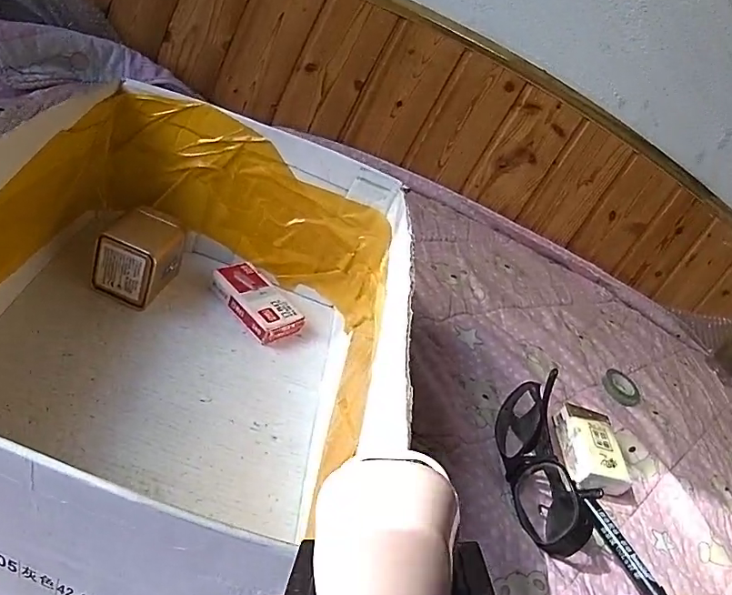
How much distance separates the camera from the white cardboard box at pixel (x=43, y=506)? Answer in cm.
around 13.1 centimeters

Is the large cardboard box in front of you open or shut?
Open

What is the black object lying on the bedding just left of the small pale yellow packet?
It is a pair of glasses.

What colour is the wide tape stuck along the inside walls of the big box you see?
The tape is a yellowish-amber colour.

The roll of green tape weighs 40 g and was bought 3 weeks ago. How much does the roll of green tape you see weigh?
The roll of green tape weighs 40 g.

